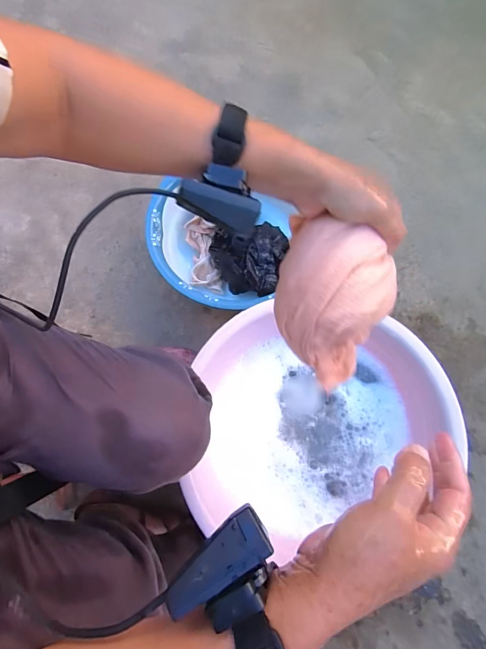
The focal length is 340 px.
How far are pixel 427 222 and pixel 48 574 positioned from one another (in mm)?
972

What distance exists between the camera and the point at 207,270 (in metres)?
0.799

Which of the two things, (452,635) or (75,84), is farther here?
(452,635)

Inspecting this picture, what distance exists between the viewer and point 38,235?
900mm

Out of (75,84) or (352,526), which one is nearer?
(352,526)

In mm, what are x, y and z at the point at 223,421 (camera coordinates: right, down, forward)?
(-38, 187, 660)

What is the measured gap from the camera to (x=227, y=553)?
0.210 m

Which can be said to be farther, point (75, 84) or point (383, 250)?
point (383, 250)

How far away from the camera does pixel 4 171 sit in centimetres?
96.0

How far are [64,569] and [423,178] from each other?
1.078m

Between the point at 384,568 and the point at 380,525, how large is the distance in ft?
0.074

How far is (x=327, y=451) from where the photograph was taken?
64.5cm

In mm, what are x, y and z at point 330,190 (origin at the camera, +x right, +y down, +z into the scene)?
(78, -118, 303)

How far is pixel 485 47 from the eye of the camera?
1038mm

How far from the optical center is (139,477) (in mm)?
311

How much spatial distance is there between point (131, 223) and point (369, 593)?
2.918 feet

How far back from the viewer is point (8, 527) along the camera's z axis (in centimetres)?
33.5

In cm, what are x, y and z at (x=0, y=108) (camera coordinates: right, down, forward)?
(-13.9, -12.4, 19.7)

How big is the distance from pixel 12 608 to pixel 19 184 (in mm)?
1022

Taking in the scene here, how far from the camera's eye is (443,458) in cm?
25.6

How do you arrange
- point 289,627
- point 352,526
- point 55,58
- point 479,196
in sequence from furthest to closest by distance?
1. point 479,196
2. point 55,58
3. point 352,526
4. point 289,627

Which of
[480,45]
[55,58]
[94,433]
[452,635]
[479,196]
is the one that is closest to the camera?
[55,58]

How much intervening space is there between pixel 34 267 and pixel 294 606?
2.996 ft
